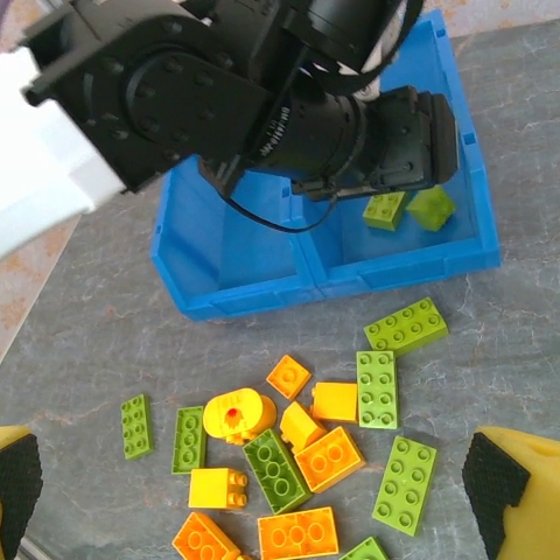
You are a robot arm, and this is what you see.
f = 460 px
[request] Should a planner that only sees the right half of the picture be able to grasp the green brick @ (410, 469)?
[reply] Yes
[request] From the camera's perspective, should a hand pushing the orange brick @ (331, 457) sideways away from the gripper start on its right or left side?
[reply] Left
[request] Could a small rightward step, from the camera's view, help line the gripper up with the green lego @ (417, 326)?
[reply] Yes
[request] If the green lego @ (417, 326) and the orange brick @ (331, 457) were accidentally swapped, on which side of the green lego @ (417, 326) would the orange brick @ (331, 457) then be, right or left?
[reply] Right
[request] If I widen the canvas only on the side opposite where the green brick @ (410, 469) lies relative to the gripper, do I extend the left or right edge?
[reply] Left
